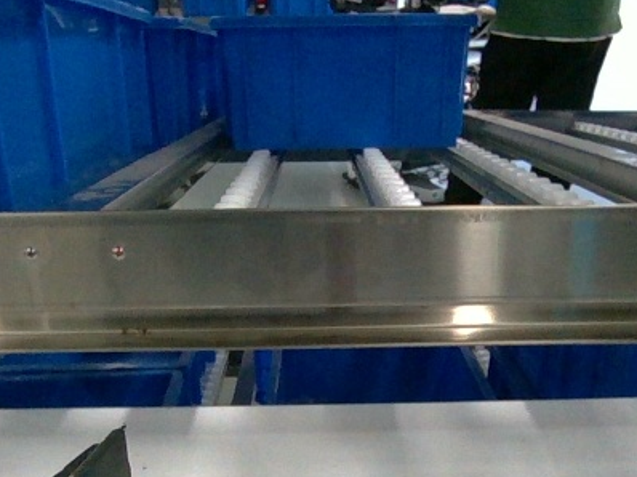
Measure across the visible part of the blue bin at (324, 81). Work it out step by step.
Real span ≈ 31.7 cm
Endpoints: (227, 83), (463, 80)
Apparent span = √((463 - 227)² + (83 - 80)²) = 236 px
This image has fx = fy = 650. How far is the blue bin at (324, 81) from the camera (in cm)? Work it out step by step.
Depth = focal length × real span / apparent span = 650 × 31.7 / 236 = 87.3 cm
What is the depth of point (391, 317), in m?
0.44
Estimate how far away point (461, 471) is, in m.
0.45
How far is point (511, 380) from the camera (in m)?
0.99
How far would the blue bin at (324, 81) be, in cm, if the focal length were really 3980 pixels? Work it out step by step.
Depth = focal length × real span / apparent span = 3980 × 31.7 / 236 = 534.6 cm
